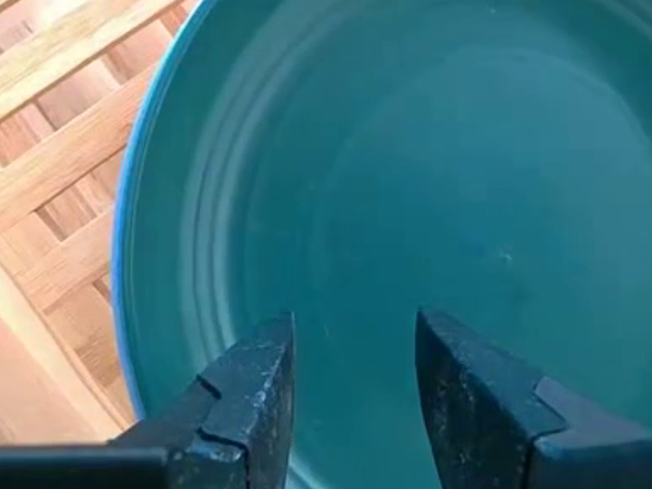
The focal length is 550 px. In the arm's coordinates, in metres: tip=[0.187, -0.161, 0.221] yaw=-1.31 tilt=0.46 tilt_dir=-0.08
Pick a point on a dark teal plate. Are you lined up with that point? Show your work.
Dark teal plate: at (483, 154)
Spot straight below the gripper: (330, 321)
Offset right in the image ≈ 0.042 m
Offset up in the image ≈ 0.044 m
Image right, in the arm's axes = (cos(yaw), sin(yaw)) = (cos(-1.31), sin(-1.31)) = (0.258, -0.966)
Image up, in the arm's axes = (-sin(yaw), cos(yaw)) = (0.966, 0.258)
Move = offset right × image right + offset up × image up = 0.042 × (0.258, -0.966) + 0.044 × (0.966, 0.258) = (0.053, -0.029) m
New position = tip + move = (0.187, -0.161) + (0.053, -0.029) = (0.240, -0.190) m
Distance to move = √(0.053² + (-0.029)²) = 0.060 m
Lined up (within 0.02 m)? 0.060 ≥ 0.02, so no
